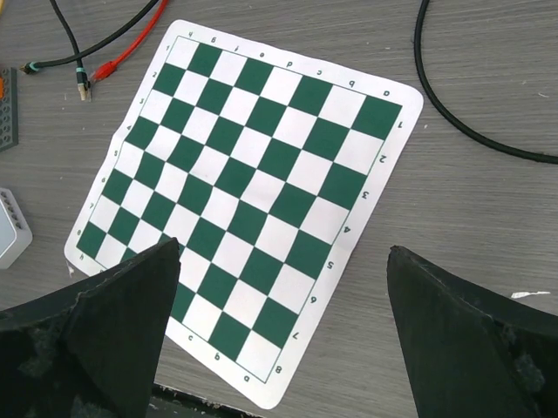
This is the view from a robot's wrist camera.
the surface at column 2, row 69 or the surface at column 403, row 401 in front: surface at column 403, row 401
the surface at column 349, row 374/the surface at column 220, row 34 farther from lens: surface at column 220, row 34
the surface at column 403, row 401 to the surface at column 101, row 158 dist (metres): 0.441
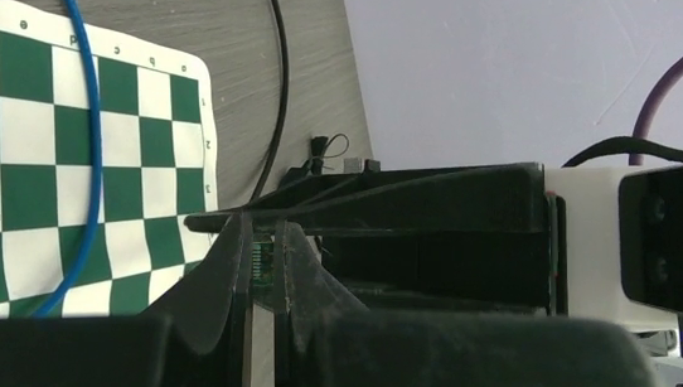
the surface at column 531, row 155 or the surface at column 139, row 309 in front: surface at column 139, row 309
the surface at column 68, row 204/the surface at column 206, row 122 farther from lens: surface at column 206, row 122
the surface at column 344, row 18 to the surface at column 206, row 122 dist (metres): 0.407
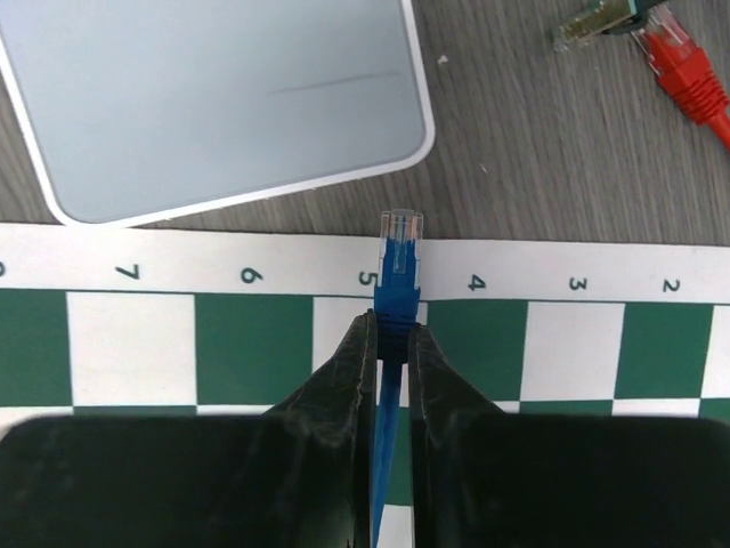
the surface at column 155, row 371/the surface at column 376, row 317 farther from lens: surface at column 155, row 371
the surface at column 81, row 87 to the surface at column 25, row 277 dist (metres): 0.059
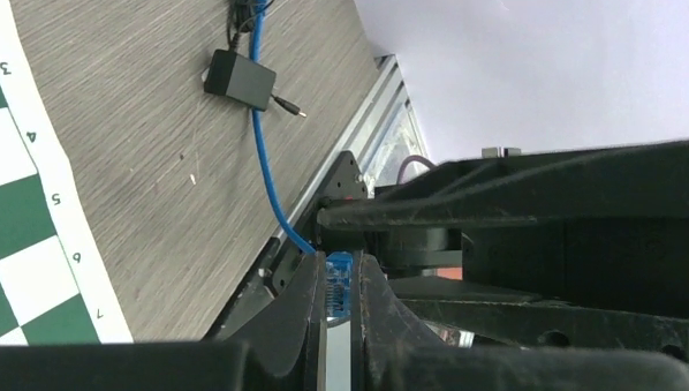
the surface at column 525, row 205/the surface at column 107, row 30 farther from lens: surface at column 107, row 30
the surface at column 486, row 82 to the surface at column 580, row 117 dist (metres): 0.132
